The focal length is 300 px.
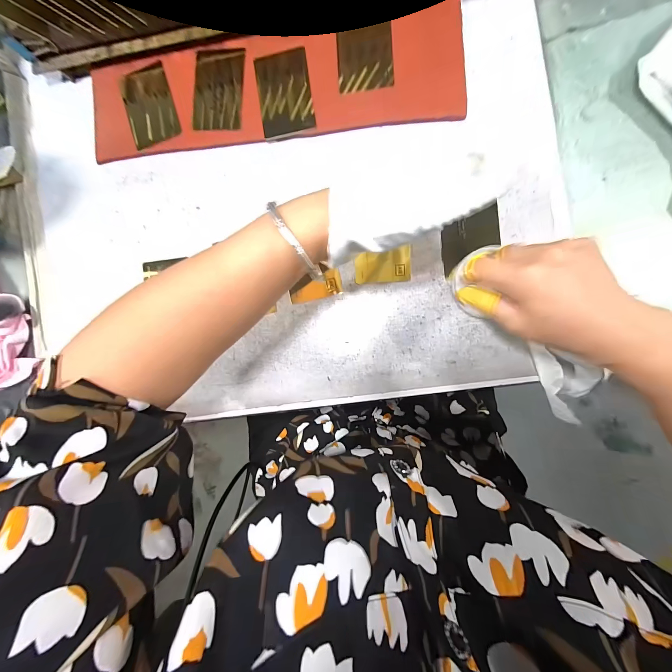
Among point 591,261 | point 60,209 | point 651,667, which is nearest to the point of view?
point 651,667

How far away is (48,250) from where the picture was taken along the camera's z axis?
328mm

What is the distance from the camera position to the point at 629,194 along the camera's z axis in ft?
0.881

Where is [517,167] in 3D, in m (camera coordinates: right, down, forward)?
(0.168, -0.156, 0.274)

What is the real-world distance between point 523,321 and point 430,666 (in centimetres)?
20.0

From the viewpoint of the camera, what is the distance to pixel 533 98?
0.913ft

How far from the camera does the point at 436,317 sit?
28.3 centimetres

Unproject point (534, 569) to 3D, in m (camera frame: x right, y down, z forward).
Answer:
(0.087, 0.103, 0.130)

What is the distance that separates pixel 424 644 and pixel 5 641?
0.494ft

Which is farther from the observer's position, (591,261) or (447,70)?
(447,70)

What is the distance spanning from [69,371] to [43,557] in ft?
0.287

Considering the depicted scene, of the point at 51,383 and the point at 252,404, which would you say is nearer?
the point at 51,383

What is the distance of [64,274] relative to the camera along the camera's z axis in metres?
0.324

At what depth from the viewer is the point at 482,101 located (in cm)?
28.0

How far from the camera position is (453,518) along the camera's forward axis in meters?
0.159

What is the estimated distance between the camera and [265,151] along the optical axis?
0.986ft

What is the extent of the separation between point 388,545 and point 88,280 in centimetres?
38.4

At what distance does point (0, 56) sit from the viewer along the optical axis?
13.15 inches

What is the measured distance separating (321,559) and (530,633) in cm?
8.7

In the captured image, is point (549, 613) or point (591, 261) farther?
point (591, 261)

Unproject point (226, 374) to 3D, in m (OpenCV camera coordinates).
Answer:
(-0.112, 0.039, 0.303)

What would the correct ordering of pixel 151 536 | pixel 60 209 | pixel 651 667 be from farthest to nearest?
pixel 60 209 → pixel 151 536 → pixel 651 667

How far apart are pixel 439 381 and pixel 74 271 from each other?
40.1 centimetres
